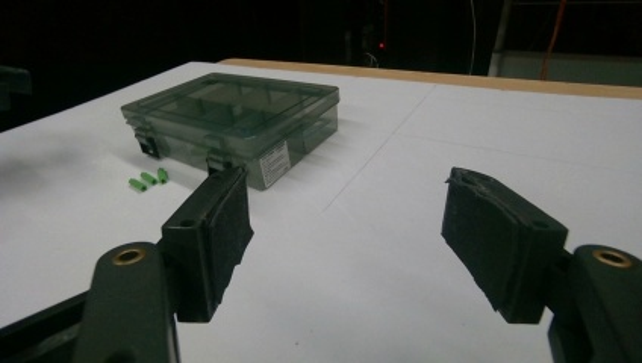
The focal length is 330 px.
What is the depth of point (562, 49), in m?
1.37
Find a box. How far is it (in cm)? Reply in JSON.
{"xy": [194, 118], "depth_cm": 29.8}
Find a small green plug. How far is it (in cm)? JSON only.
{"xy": [135, 183], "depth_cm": 30.6}
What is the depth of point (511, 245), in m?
0.07
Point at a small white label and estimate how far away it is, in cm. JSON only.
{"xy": [274, 161], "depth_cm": 27.9}
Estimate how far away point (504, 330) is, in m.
0.16
